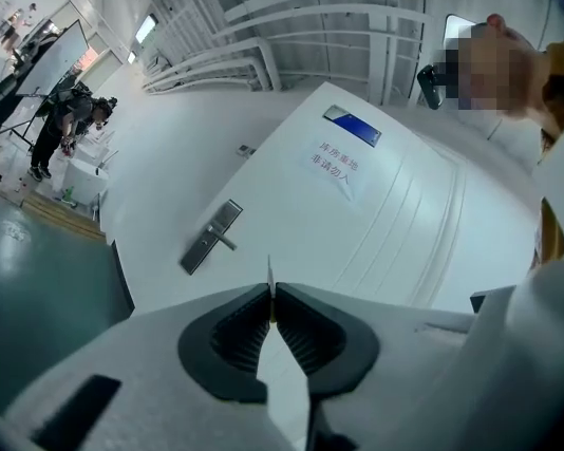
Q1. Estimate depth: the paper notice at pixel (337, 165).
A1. 0.614m.

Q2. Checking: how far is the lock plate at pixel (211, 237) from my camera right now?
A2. 0.577m.

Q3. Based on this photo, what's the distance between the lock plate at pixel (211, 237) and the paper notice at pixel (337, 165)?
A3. 0.580m.

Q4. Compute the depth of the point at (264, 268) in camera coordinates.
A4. 0.573m.

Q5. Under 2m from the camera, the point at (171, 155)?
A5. Yes.

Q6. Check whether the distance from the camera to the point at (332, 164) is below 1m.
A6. Yes.

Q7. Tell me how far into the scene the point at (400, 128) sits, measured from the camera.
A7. 0.645m.

